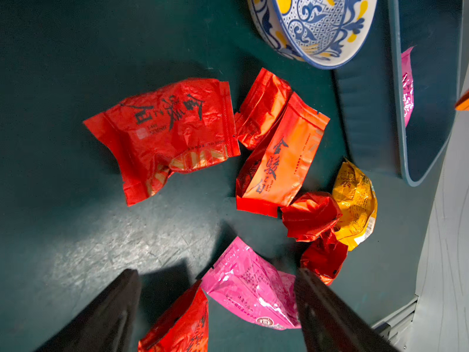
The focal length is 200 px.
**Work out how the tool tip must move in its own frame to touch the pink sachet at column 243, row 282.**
It's 2.1 centimeters right, 7.2 centimeters down and 5.1 centimeters forward in the gripper's frame.

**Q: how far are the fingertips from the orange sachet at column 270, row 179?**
9.3 centimeters.

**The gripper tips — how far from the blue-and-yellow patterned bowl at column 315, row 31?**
Distance is 20.2 centimeters.

